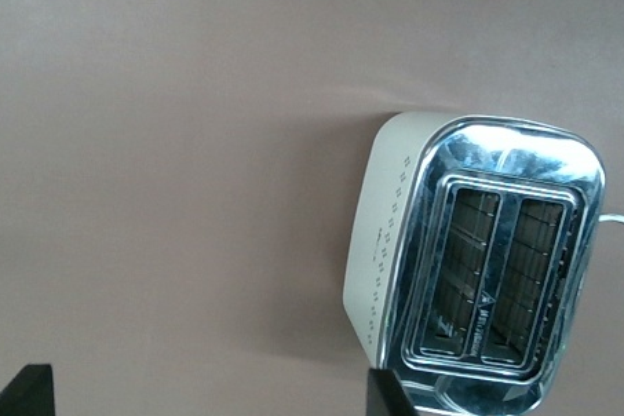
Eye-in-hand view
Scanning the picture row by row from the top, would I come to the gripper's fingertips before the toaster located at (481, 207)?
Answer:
no
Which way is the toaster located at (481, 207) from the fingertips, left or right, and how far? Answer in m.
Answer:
0.199 m right
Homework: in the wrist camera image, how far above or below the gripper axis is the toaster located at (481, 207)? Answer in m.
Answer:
0.012 m up
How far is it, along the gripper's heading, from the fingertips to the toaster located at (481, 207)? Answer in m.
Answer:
about 0.263 m
